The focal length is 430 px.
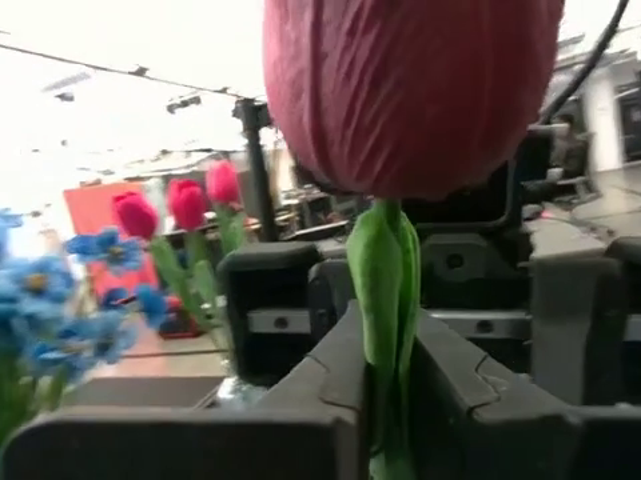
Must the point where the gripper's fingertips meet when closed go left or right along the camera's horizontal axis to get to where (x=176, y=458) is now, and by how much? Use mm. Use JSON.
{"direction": "left", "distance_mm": 28}

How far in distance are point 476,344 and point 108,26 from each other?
3.822 m

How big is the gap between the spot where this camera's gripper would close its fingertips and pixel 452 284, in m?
0.069

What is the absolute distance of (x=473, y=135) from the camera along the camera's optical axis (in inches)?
2.67

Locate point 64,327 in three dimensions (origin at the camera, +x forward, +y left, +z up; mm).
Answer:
(213, 122, -42)

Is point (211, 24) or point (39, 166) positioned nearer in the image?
point (211, 24)

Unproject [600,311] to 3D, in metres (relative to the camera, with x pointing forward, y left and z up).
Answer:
(0.122, -0.083, -0.021)

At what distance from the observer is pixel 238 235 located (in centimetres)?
47.2

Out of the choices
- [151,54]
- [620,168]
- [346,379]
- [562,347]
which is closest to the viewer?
[346,379]

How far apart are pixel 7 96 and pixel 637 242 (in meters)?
5.362

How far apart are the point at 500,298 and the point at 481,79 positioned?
4.68 inches

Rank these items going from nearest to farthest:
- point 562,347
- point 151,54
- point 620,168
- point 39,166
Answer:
point 562,347, point 151,54, point 620,168, point 39,166

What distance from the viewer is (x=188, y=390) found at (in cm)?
293.1

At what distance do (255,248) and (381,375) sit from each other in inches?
4.32

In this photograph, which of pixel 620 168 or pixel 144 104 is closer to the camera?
pixel 620 168

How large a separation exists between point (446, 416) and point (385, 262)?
0.027 meters

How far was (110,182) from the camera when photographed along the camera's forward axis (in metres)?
5.266

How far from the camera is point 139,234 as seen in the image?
15.62 inches

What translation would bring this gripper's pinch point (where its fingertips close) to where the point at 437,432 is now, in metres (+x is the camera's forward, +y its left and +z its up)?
(-0.041, -0.002, -0.011)

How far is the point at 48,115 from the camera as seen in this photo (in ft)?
15.582

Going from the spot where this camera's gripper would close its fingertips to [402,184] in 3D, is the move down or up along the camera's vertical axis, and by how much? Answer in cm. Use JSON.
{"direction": "up", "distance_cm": 3.0}

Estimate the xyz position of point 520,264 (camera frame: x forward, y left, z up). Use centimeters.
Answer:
(16.1, -7.7, -0.9)

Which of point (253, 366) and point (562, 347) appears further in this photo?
point (253, 366)

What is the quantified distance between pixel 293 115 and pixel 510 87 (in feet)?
0.113

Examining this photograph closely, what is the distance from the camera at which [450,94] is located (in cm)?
6.4

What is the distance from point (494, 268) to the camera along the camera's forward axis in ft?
0.535

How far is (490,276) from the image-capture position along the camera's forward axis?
16.4cm
